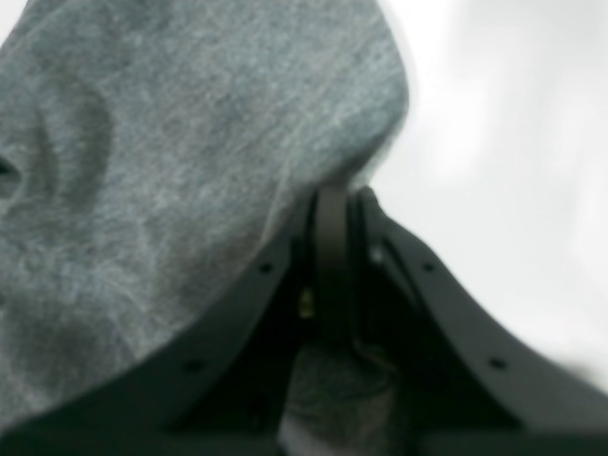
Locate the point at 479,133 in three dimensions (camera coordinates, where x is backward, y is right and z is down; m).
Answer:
(-0.133, 0.066, -0.036)

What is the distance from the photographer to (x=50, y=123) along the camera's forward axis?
15.3 centimetres

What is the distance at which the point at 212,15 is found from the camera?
143 mm

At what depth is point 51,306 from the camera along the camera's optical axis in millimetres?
148

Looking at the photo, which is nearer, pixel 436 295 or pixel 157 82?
pixel 436 295

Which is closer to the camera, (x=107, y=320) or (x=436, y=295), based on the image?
(x=436, y=295)

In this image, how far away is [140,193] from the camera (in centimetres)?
14.7

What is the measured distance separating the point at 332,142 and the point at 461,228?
0.058 meters

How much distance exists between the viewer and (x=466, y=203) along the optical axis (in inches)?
5.22

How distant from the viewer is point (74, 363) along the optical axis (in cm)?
15.0

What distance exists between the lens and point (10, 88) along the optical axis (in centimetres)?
15.6

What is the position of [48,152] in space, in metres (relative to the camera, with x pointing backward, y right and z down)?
(-0.153, -0.096, -0.029)

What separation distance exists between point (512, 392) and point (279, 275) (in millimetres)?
50

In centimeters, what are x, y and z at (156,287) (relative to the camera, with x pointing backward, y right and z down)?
(-14.1, -5.3, 2.2)

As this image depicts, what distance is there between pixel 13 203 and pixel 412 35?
16.6 cm

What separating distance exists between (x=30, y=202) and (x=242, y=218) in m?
0.083

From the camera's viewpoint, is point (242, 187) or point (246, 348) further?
point (242, 187)

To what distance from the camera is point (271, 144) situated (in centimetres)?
13.3

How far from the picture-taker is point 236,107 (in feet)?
0.455

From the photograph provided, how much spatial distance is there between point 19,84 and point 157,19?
6.0cm
